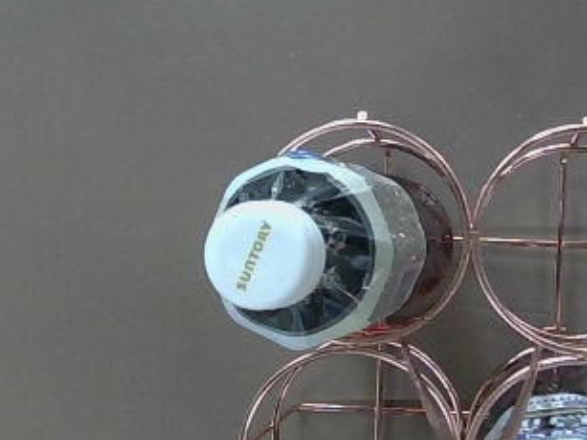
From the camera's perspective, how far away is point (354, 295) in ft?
0.946

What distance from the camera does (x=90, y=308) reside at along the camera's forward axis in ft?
1.553

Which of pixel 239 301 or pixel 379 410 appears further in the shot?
pixel 379 410

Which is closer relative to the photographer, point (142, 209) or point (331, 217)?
point (331, 217)

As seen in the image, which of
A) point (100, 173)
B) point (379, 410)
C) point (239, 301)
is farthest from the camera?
point (100, 173)

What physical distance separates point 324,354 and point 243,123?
4.99 inches

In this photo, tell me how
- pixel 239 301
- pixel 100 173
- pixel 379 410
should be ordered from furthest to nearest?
pixel 100 173
pixel 379 410
pixel 239 301

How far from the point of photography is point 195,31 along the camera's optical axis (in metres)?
0.470

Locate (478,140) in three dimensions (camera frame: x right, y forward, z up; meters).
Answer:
(0.094, 0.446, 0.041)

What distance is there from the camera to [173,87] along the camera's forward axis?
47.1cm

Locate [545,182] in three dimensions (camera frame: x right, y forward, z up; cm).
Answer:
(12.8, 44.0, 1.9)

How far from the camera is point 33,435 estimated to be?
47.5 centimetres

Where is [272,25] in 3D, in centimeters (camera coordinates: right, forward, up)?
(-1.0, 46.4, 10.0)

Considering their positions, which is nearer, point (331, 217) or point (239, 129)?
point (331, 217)

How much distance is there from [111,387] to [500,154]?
23.2cm

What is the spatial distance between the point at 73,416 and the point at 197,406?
6.5 cm

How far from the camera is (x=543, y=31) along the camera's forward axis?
1.453 ft

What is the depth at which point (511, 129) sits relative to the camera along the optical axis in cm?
44.4

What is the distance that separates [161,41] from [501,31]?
0.575 feet

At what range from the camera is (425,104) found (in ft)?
1.479

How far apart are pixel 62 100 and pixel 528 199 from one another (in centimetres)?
24.6

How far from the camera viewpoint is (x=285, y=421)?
45.6 cm

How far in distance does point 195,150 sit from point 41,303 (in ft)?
0.370
